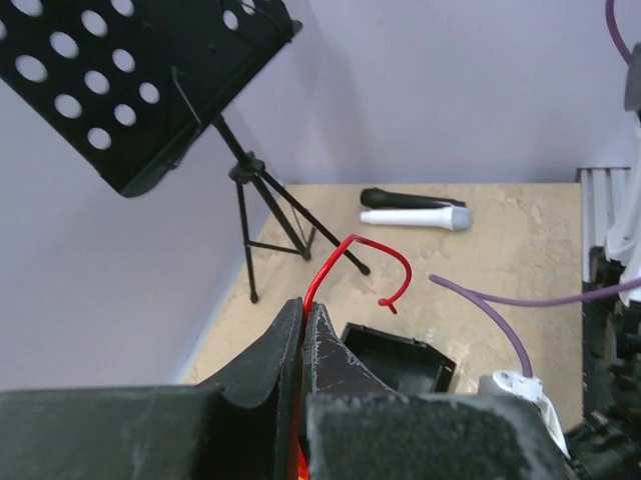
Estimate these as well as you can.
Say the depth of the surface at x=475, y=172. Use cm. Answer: Depth: 86.9 cm.
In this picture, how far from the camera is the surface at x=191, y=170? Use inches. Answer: That's 33.6 in.
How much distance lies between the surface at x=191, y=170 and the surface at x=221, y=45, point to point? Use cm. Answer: The distance is about 36.4 cm.
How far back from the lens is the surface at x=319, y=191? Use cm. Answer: 102.7 cm, roughly.
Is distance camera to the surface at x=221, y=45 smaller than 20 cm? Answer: no
